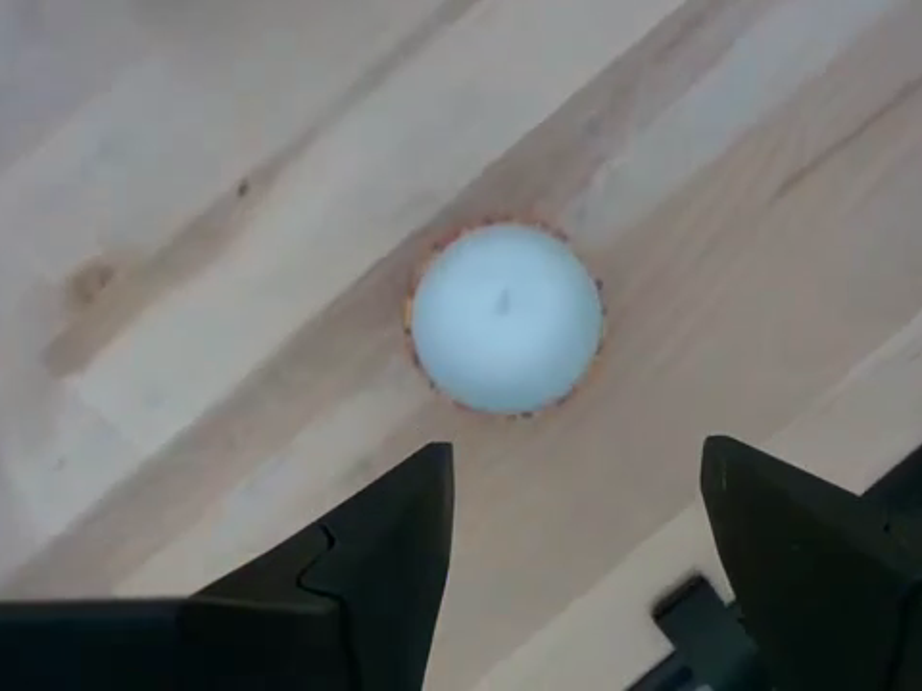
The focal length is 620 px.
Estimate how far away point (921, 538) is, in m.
0.068
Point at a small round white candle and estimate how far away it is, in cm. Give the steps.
Location: (504, 329)
Edge pixels: (439, 253), (572, 386)
Size in the image = √((572 - 439)² + (386 - 253)²) = 188 px
Real size ≈ 5.6 cm
Depth = focal length × real size / size in the image = 620 × 5.6 / 188 = 18.5 cm
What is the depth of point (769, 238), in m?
0.221
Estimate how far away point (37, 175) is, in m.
0.196
